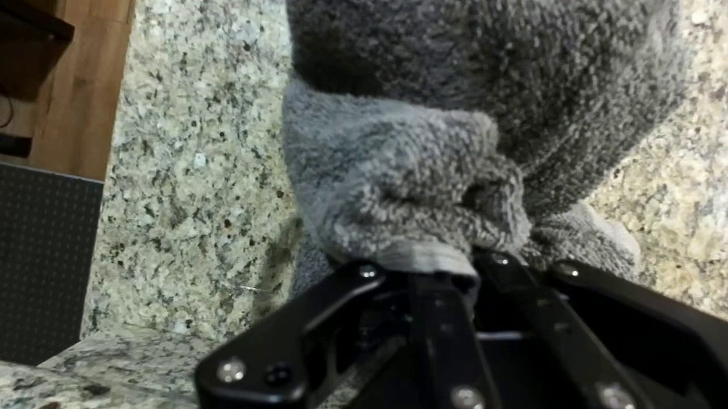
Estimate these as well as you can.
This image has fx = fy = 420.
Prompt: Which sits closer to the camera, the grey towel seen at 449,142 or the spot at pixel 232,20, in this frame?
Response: The grey towel seen at 449,142.

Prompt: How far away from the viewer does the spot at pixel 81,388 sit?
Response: 0.191 m.

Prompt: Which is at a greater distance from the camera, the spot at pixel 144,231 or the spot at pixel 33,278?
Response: The spot at pixel 33,278.

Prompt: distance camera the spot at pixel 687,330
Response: 0.096 m.

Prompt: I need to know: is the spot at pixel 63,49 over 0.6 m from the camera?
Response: Yes.

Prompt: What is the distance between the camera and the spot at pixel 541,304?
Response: 0.100 m.

